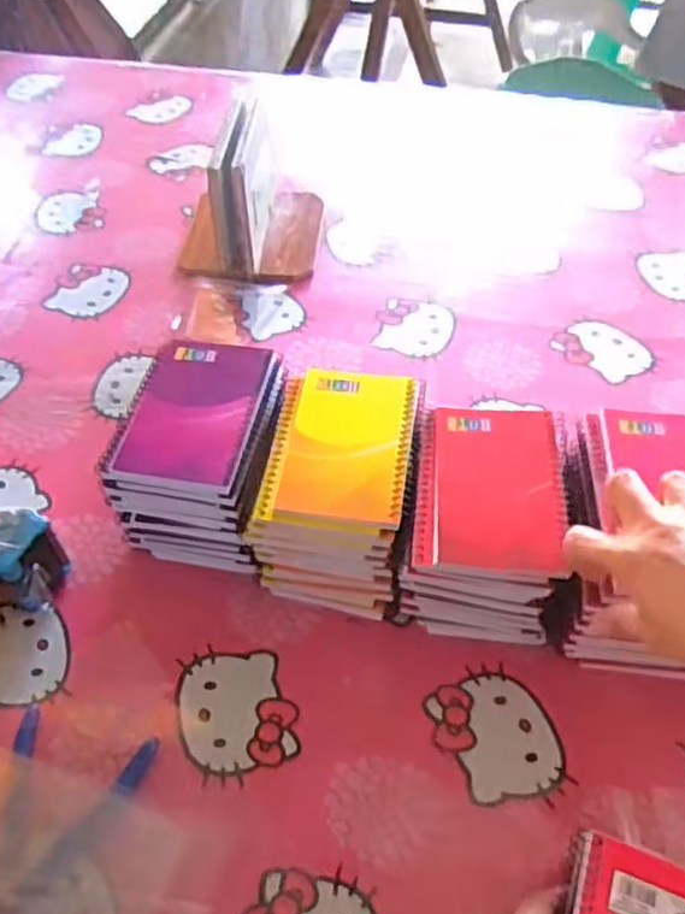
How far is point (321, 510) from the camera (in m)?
0.514
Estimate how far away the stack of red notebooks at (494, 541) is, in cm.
53.9
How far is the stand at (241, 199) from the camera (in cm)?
77.6
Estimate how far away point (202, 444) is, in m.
0.534
